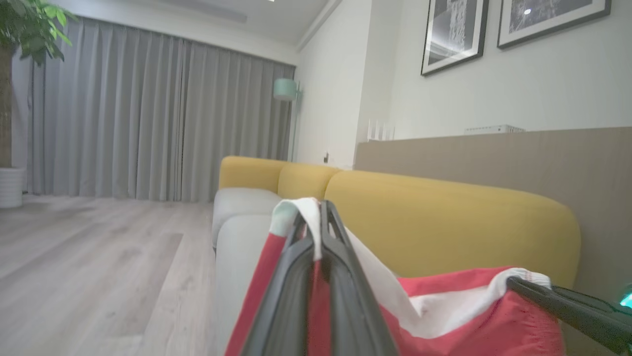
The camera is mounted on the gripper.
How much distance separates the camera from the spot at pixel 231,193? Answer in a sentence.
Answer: Along the camera's viewing axis, the spot at pixel 231,193 is 2069 mm out.
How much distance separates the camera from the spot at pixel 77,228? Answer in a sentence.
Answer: Along the camera's viewing axis, the spot at pixel 77,228 is 1773 mm out.
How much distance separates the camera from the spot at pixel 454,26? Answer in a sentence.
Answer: Along the camera's viewing axis, the spot at pixel 454,26 is 1385 mm out.
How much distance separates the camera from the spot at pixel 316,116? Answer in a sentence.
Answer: Along the camera's viewing axis, the spot at pixel 316,116 is 2661 mm out.
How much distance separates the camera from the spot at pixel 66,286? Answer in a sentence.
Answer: Along the camera's viewing axis, the spot at pixel 66,286 is 1068 mm out.
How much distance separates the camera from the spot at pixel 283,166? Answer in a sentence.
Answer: Along the camera's viewing axis, the spot at pixel 283,166 is 2709 mm out.
